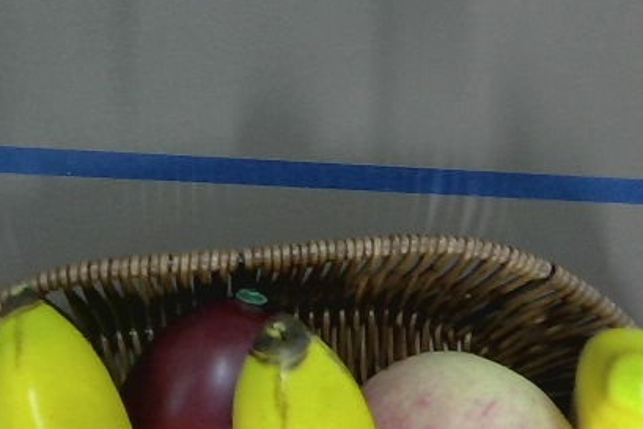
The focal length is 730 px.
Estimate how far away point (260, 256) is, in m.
0.233
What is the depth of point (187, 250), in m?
0.275
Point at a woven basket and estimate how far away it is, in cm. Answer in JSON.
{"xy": [385, 299], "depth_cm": 26.6}
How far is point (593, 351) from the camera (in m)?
0.228
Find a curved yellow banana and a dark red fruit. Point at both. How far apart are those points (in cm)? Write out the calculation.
Curved yellow banana: pixel (302, 425), depth ≈ 18.0 cm
Dark red fruit: pixel (176, 393), depth ≈ 21.1 cm
Gap across the image ≈ 3.3 cm
Depth gap = 21.1 - 18.0 = 3.1 cm
Straight-line distance = √(gap across the image² + depth gap²) = √(3.3² + 3.1²) = 4.5 cm
